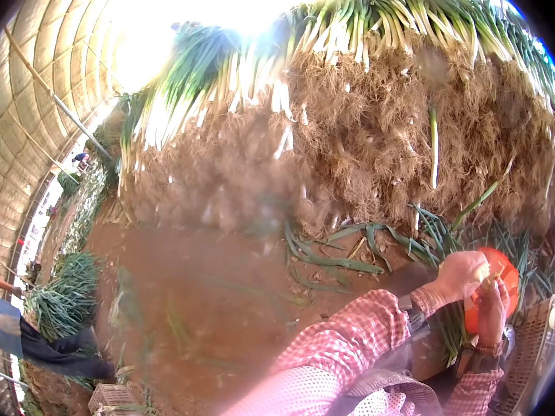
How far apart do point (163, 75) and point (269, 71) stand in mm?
591

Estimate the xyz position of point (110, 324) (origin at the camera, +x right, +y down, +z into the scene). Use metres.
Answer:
(-1.344, 0.917, 1.121)

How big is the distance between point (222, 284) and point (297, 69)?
93.8 centimetres

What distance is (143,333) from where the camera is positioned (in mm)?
975

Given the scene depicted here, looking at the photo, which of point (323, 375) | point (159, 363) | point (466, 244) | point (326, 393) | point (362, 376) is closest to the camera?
point (326, 393)

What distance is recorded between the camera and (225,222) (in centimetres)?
109.1

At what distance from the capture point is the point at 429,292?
26.5cm

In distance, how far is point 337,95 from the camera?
0.59 meters

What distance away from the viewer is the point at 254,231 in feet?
3.41

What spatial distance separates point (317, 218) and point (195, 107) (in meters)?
0.75

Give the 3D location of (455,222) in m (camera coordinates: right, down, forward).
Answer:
(0.729, 0.042, 0.641)

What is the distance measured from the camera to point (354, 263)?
81.4 cm

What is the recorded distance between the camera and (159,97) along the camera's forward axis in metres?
0.87

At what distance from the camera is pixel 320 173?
82.1 centimetres

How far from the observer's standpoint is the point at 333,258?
859 millimetres

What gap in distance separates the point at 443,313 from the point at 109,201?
12.305 ft

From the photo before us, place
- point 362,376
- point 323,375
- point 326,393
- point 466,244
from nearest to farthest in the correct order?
point 326,393
point 323,375
point 362,376
point 466,244

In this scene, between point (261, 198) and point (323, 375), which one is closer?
point (323, 375)

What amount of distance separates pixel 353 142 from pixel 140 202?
1413 mm

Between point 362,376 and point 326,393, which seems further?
point 362,376

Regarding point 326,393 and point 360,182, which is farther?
point 360,182

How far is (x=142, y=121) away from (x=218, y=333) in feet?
3.92

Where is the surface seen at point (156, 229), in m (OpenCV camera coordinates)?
(-0.969, 0.161, 1.505)
